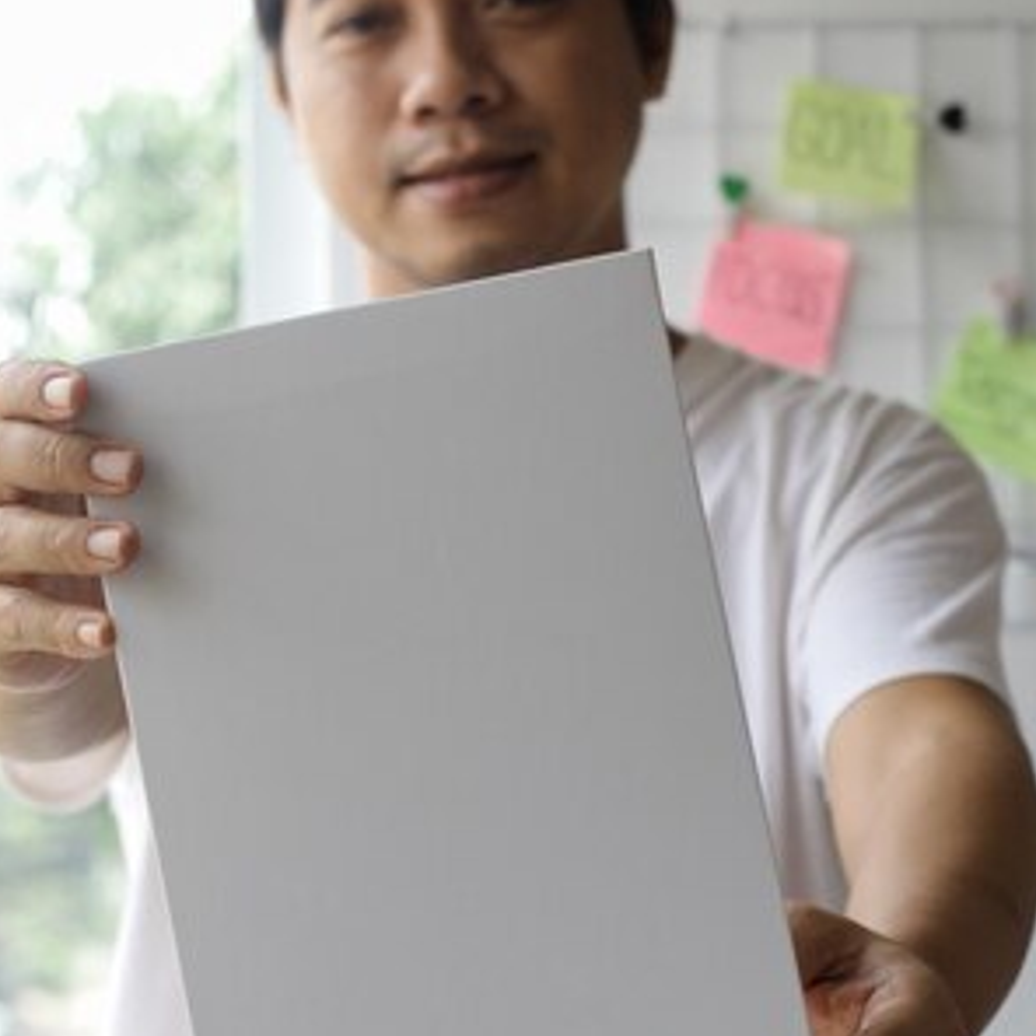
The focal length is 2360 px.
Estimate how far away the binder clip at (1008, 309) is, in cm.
173.3
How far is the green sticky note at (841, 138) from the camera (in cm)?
172.7
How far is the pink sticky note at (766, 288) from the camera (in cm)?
173.7
